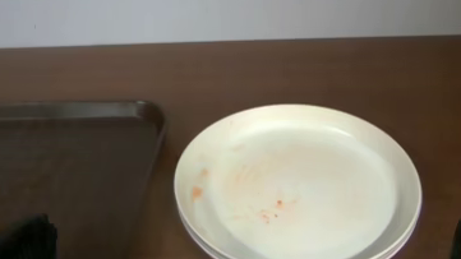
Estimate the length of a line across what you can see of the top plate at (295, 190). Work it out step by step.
Actual size: about 18.2 cm
Edge pixels: (175, 197), (422, 197)
Size in pixels = 422 - 175 = 247 px
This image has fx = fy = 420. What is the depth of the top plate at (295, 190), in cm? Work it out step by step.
Depth = focal length * actual size / size in pixels = 420 * 18.2 / 247 = 30.9 cm
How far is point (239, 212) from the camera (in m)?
0.317
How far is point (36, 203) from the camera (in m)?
0.344
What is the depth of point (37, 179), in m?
0.371
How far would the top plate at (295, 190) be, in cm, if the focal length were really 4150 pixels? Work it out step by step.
Depth = focal length * actual size / size in pixels = 4150 * 18.2 / 247 = 305.8 cm
